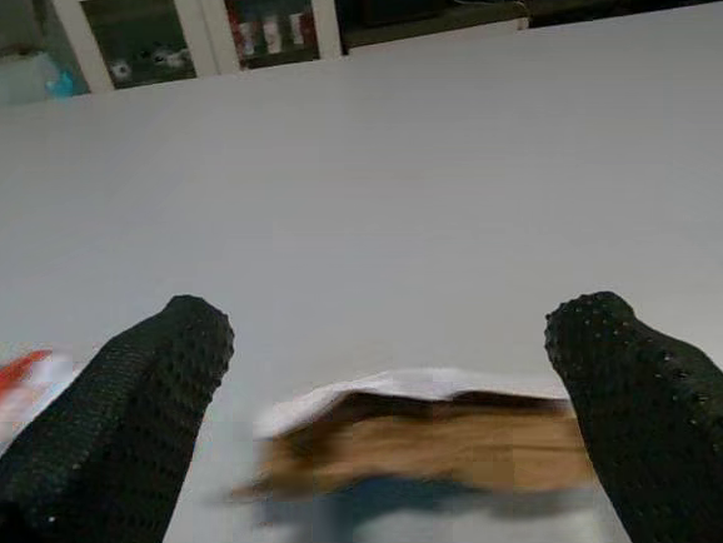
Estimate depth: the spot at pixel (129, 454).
6.3 centimetres.
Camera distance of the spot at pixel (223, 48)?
126.9 centimetres.
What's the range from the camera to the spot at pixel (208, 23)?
123.4 centimetres.
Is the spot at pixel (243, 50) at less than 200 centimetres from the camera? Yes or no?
Yes.
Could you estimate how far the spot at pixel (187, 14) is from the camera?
121.9 centimetres.
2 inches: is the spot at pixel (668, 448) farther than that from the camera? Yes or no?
Yes.
